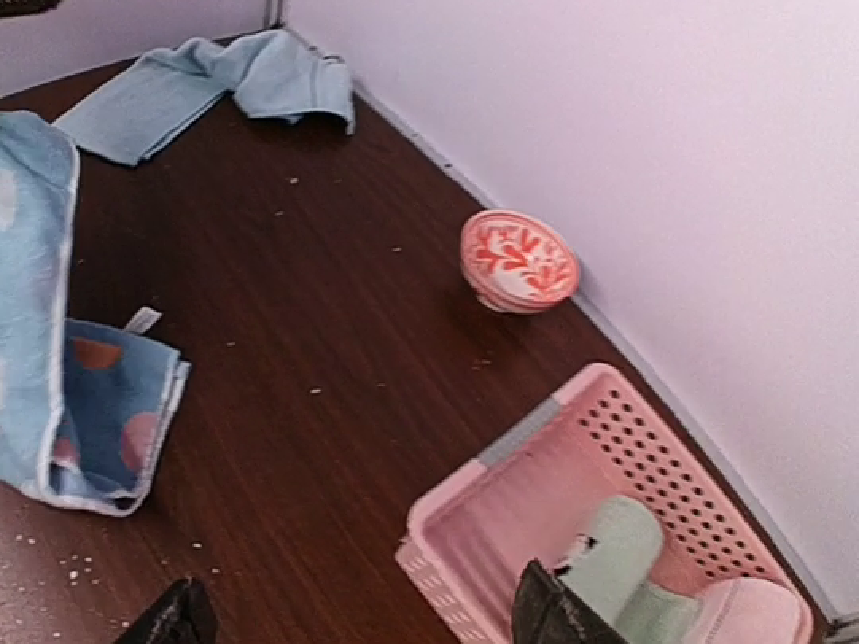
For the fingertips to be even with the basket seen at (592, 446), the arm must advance 27 cm.
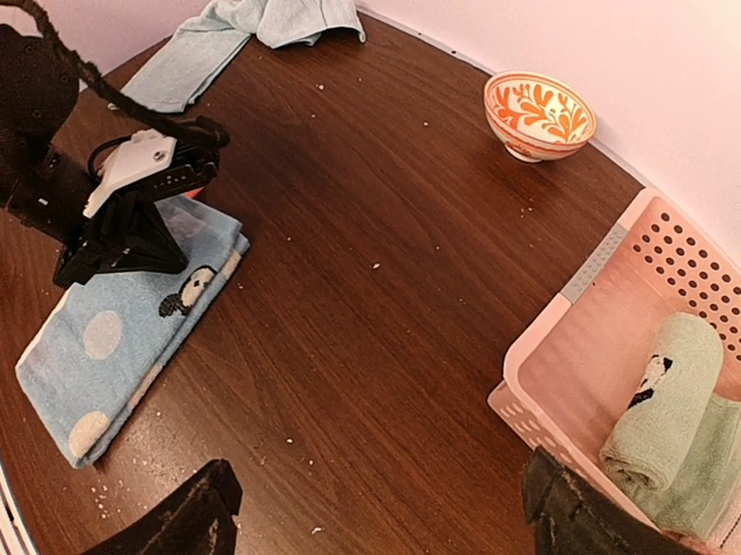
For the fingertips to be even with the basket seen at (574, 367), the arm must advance 16 cm.
